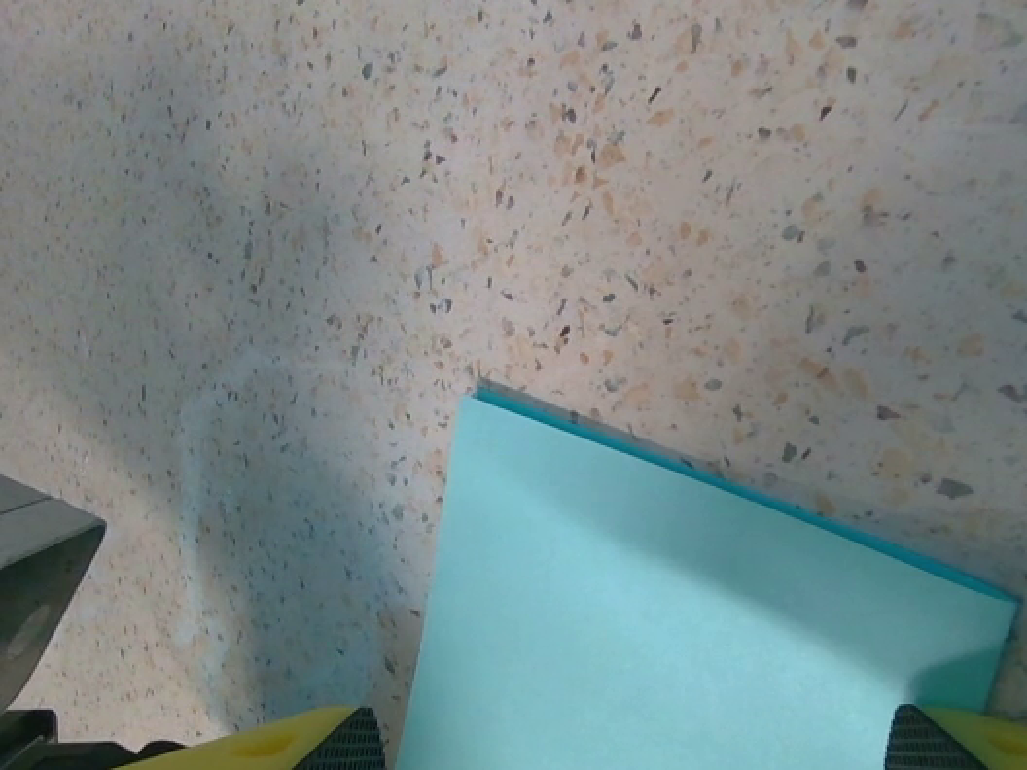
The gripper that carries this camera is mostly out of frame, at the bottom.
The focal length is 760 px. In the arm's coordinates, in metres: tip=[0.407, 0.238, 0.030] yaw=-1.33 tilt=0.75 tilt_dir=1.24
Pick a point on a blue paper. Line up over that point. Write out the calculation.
Blue paper: pixel (668, 667)
Spot straight below the gripper: (730, 691)
Gap right in the picture ≈ -0.011 m
Gap up in the picture ≈ 0.001 m
Picture right, in the arm's axes = (cos(yaw), sin(yaw)) = (cos(-1.33), sin(-1.33)) = (0.238, -0.971)
Picture up, in the arm's axes = (-sin(yaw), cos(yaw)) = (0.971, 0.238)
Move = gap right * picture right + gap up * picture up = -0.011 * (0.238, -0.971) + 0.001 * (0.971, 0.238) = (-0.002, 0.011) m
Goal = tip + move = (0.407, 0.238) + (-0.002, 0.011) = (0.405, 0.249) m
Distance to move = sqrt((-0.002)^2 + 0.011^2) = 0.011 m
Lined up before moving (within 0.02 m)? 0.011 < 0.02, so yes
